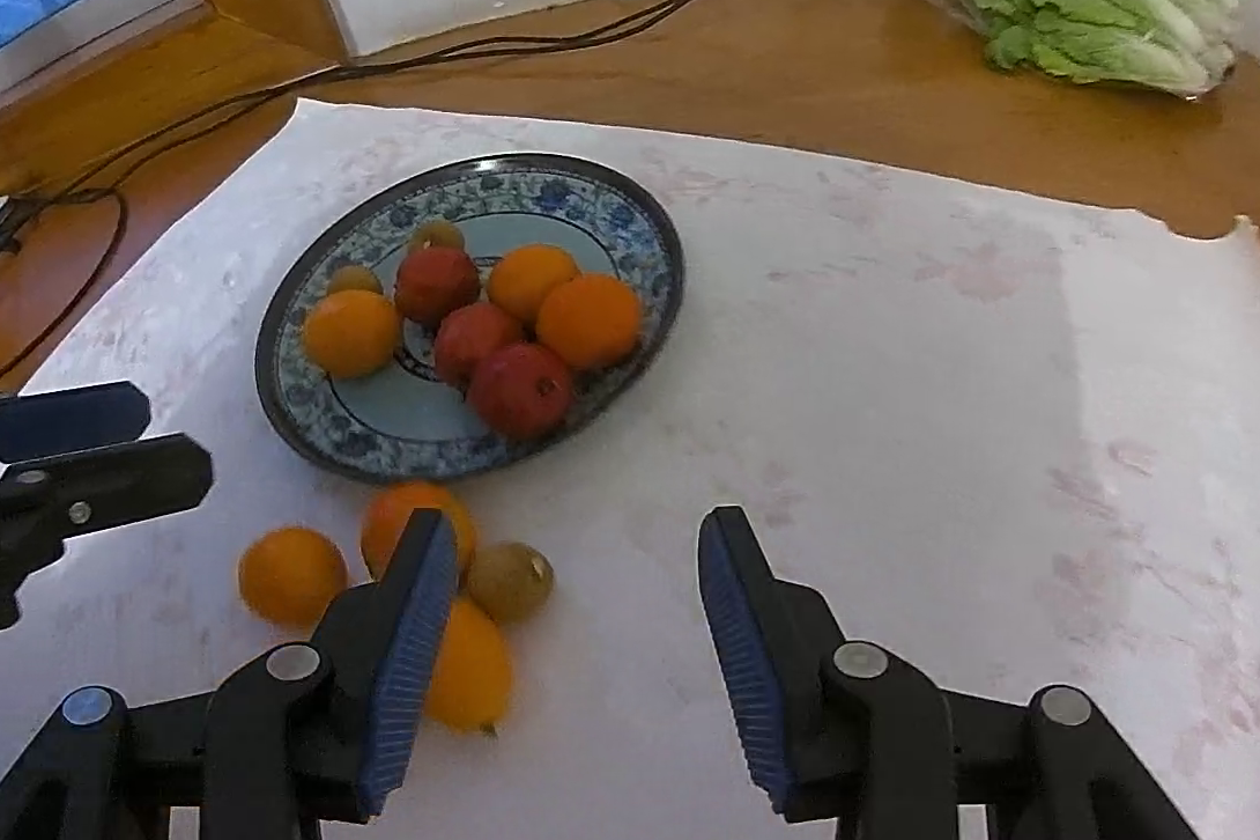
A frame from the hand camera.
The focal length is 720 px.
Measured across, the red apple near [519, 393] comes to 3.1 cm.
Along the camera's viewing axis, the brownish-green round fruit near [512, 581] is 19.1 cm out.
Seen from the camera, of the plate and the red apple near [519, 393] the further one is the plate.
